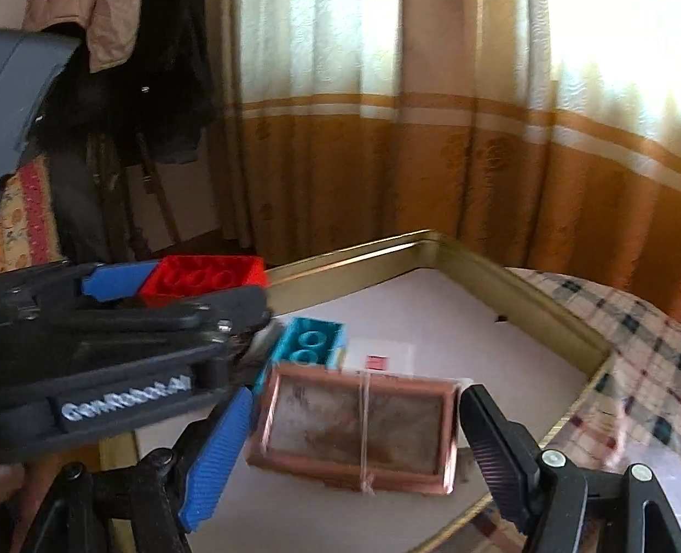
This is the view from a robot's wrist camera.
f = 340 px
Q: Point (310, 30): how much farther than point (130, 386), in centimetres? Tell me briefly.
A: Relative to point (130, 386), point (310, 30) is further back by 74.9 cm.
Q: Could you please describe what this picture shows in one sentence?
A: Black gripper jaws with blue pads are around a copper-edged rectangular object above a shallow gold-rimmed tray, with red and teal toy bricks nearby and curtained windows in the background.
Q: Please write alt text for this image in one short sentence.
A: A robotic gripper works over a shallow tray in a curtained room.
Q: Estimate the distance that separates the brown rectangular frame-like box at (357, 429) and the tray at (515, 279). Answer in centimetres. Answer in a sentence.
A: A straight line from the brown rectangular frame-like box at (357, 429) to the tray at (515, 279) would be 19.5 cm long.
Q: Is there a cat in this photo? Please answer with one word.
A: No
